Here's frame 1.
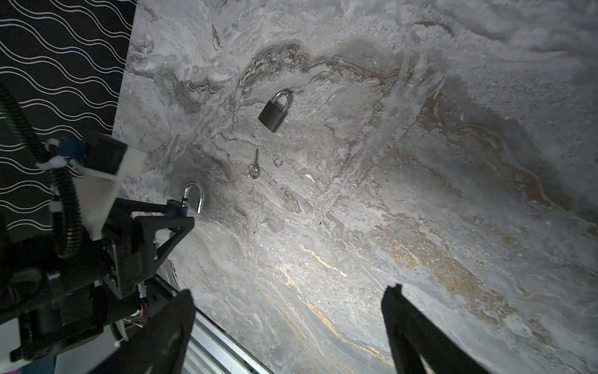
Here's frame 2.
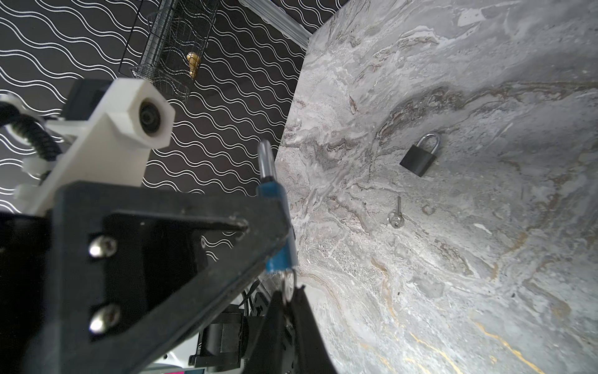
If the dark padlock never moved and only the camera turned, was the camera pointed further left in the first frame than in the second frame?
no
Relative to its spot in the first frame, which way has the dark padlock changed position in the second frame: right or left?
right
